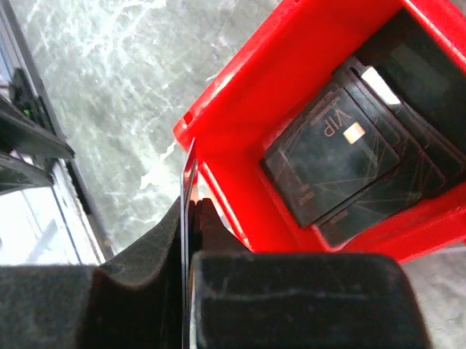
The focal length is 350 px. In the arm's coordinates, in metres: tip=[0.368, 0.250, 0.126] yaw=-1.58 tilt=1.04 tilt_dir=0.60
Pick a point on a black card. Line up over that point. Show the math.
Black card: at (336, 153)
Spot straight below the gripper: (317, 175)
Gap right in the picture ≈ 0.014 m
Gap up in the picture ≈ 0.015 m
Picture right, in the arm's axes = (cos(yaw), sin(yaw)) = (cos(-1.58), sin(-1.58)) = (-0.009, -1.000)
Picture up, in the arm's axes = (-sin(yaw), cos(yaw)) = (1.000, -0.009)
Move = gap right × picture right + gap up × picture up = 0.014 × (-0.009, -1.000) + 0.015 × (1.000, -0.009) = (0.015, -0.014) m
Target = tip + move = (0.368, 0.250) + (0.015, -0.014) = (0.383, 0.236) m
Length of the move = √(0.015² + (-0.014)²) = 0.021 m
Lined up before moving (within 0.02 m)? 0.021 ≥ 0.02, so no
